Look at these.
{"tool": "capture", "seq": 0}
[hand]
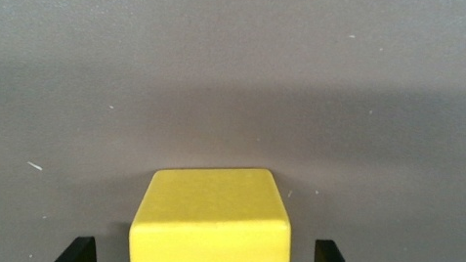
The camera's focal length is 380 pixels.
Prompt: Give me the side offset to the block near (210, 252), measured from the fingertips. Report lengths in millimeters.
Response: Right 3 millimetres.

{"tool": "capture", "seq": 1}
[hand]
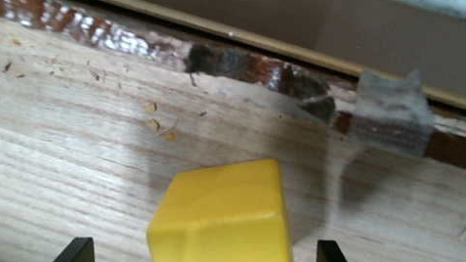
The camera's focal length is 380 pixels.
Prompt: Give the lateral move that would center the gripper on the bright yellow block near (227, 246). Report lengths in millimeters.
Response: Right 8 millimetres.

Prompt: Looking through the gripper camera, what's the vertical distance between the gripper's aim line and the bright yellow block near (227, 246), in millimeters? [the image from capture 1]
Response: Up 17 millimetres.

